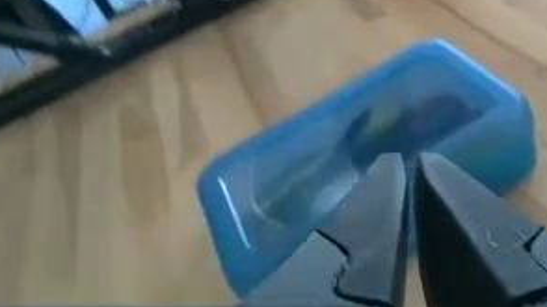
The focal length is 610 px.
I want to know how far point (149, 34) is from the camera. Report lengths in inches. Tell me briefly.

From where the picture was taken, point (149, 34) is about 31.1 inches away.

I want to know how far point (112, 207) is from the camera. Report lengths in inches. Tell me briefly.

From where the picture was taken, point (112, 207) is about 22.2 inches away.

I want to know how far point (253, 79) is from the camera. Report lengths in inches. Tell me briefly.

From where the picture was taken, point (253, 79) is about 24.9 inches away.

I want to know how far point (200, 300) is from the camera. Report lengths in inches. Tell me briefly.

From where the picture was taken, point (200, 300) is about 17.1 inches away.

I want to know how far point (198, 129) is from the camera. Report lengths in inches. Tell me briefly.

From where the picture was taken, point (198, 129) is about 23.8 inches away.

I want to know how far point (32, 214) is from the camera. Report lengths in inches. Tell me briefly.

From where the picture was taken, point (32, 214) is about 24.1 inches away.

